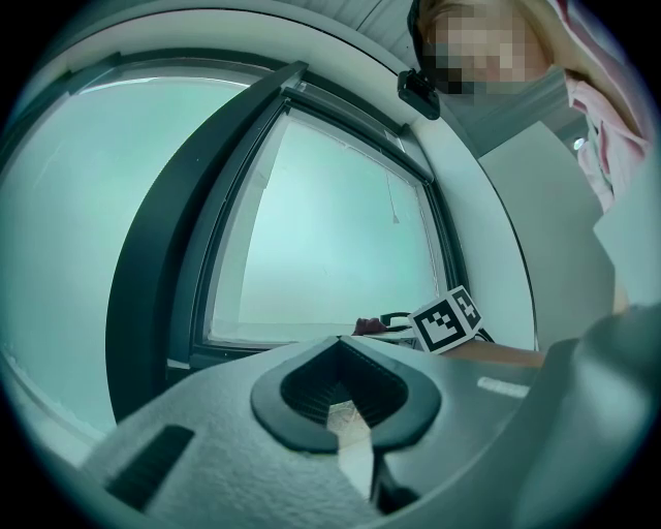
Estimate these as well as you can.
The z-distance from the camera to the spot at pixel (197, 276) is 6.8 inches.
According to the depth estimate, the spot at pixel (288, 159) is 16.2 inches from the camera.
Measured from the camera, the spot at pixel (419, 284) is 21.7 inches away.
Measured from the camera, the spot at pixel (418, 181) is 28.2 inches away.
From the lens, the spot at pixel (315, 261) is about 14.4 inches away.
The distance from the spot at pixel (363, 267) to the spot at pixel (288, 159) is 15.3 inches.
